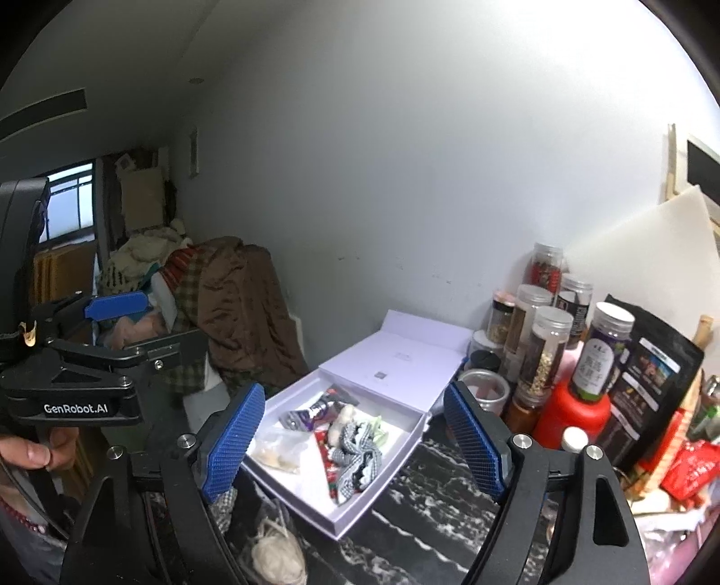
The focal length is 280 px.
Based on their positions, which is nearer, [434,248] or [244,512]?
[244,512]

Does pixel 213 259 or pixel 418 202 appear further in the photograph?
pixel 213 259

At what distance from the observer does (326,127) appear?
70.4 cm

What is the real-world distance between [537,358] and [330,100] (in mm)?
835

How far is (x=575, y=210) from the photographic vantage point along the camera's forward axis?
0.358m

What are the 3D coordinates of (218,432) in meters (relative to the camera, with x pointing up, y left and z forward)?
(-0.044, 0.048, 0.082)

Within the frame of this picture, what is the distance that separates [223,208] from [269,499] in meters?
1.472

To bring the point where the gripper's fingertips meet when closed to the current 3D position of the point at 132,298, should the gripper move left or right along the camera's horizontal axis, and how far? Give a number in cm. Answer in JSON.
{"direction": "left", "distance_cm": 18.3}

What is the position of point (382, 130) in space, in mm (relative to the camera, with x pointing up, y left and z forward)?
(440, -67, 585)

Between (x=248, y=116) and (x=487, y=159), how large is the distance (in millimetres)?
1092

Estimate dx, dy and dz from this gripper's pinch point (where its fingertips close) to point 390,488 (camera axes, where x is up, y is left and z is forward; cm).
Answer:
(-21.8, -4.9, 19.9)

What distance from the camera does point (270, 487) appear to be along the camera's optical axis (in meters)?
0.317

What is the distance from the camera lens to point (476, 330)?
577 millimetres

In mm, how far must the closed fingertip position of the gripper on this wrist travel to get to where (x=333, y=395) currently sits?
348

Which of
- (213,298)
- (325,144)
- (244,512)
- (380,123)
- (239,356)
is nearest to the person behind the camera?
(244,512)

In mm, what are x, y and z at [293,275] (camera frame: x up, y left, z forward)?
(120, 234, 1016)

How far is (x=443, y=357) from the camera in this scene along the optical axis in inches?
21.60

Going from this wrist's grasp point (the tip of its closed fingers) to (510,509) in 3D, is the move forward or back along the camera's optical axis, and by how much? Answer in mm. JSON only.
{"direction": "back", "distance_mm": 80}

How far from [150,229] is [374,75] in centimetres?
283.3

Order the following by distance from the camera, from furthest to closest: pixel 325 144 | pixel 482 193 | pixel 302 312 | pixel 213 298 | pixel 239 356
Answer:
1. pixel 302 312
2. pixel 239 356
3. pixel 213 298
4. pixel 325 144
5. pixel 482 193

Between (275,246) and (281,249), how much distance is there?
0.053 meters

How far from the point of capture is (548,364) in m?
0.304

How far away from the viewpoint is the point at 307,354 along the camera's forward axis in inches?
43.30

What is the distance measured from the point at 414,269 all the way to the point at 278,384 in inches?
24.50

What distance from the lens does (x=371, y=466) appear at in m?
0.311

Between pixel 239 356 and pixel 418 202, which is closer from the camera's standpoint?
pixel 418 202

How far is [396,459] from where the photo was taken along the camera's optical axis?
0.334m
